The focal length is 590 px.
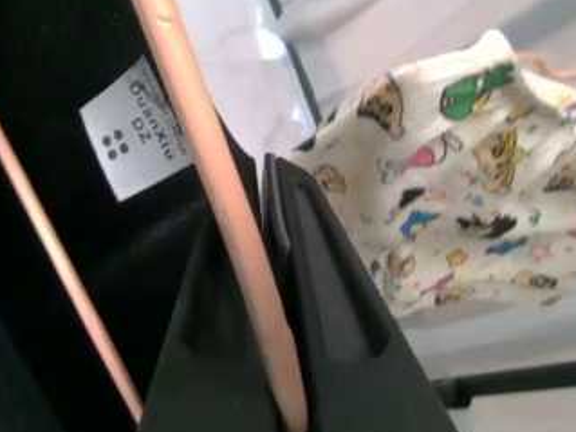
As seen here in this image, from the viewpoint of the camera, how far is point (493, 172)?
470 mm

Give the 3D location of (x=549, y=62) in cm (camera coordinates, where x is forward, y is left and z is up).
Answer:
(128.0, -53.8, 32.1)

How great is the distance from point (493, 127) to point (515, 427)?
1.220 metres

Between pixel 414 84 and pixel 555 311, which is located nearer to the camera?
pixel 414 84

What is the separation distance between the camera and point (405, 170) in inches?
17.00

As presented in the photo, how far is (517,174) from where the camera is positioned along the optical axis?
473 millimetres

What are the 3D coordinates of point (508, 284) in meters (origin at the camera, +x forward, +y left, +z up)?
(0.745, -0.260, -0.082)

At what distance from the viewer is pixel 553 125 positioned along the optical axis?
0.434m

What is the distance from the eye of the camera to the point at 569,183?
52.4cm

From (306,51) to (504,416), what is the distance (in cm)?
109.2

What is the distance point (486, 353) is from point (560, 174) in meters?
0.997

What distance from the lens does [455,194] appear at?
1.641ft

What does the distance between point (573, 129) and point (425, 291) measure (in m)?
0.309

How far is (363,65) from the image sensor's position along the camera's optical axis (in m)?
1.613

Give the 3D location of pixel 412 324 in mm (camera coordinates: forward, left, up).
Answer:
(1521, -302, -269)

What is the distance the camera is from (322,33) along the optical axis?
5.527 feet

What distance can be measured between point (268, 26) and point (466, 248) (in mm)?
1300

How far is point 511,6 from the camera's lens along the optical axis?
4.296 feet

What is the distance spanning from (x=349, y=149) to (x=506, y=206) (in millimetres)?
179
